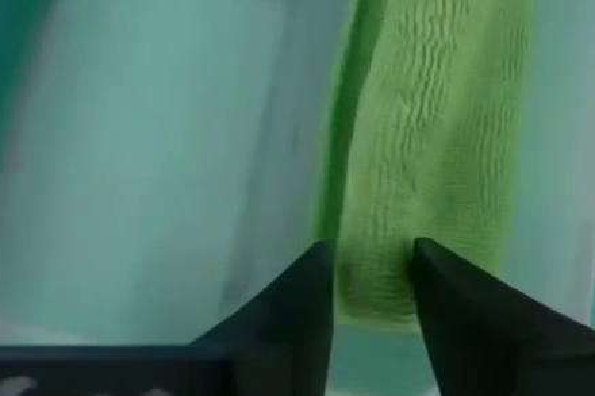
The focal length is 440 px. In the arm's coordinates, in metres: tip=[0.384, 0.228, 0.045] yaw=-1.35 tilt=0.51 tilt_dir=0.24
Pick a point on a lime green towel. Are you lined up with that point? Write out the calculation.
Lime green towel: at (434, 112)
Spot straight below the gripper: (369, 260)
Gap right in the picture ~ 0.018 m
Gap up in the picture ~ 0.038 m
Picture right, in the arm's axes = (cos(yaw), sin(yaw)) = (cos(-1.35), sin(-1.35)) = (0.219, -0.976)
Picture up, in the arm's axes = (-sin(yaw), cos(yaw)) = (0.976, 0.219)
Move = gap right * picture right + gap up * picture up = 0.018 * (0.219, -0.976) + 0.038 * (0.976, 0.219) = (0.041, -0.009) m
Target = tip + move = (0.384, 0.228) + (0.041, -0.009) = (0.425, 0.219) m
Distance to move = sqrt(0.041**2 + (-0.009)**2) = 0.042 m
Lined up (within 0.02 m)? 0.042 >= 0.02, so no
